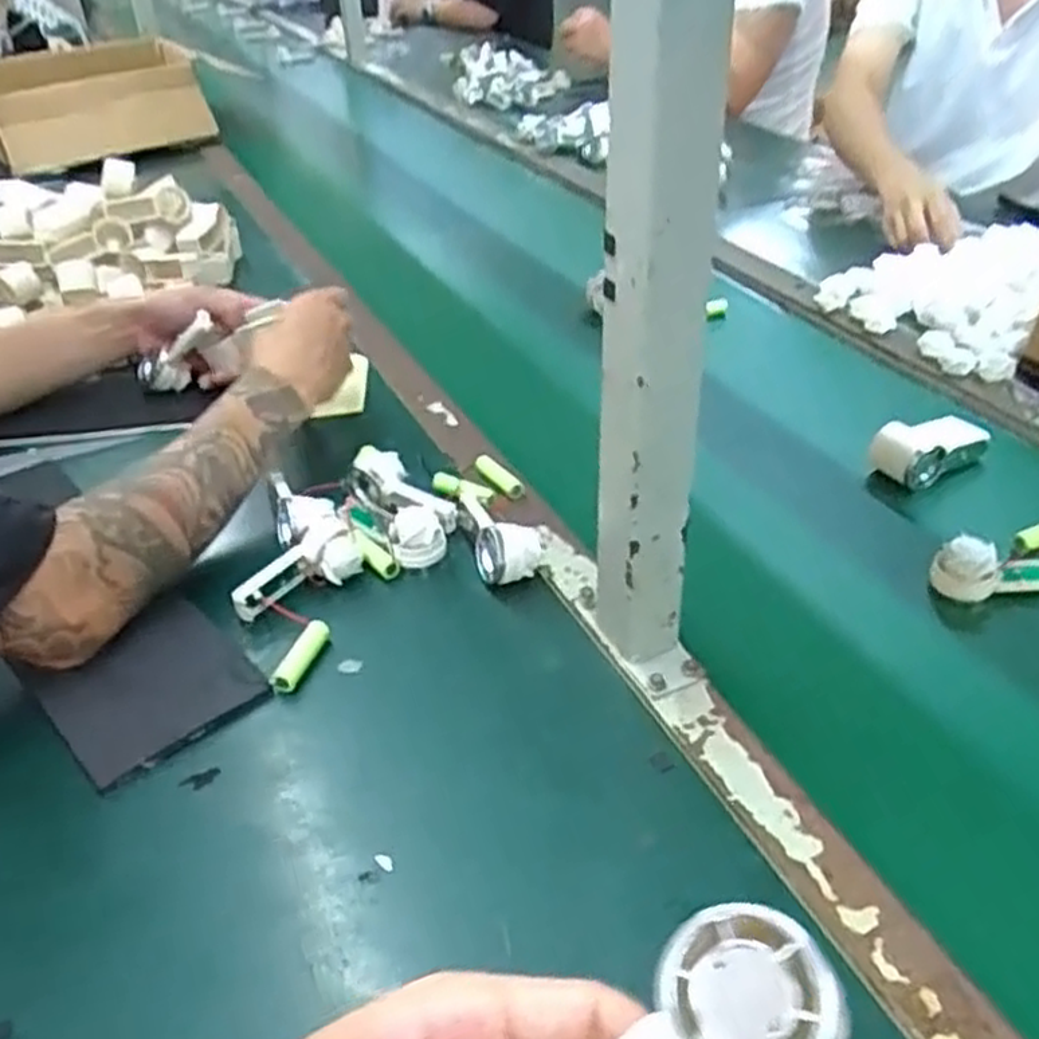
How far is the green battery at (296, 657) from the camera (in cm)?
60.4
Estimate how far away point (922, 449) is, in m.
0.731
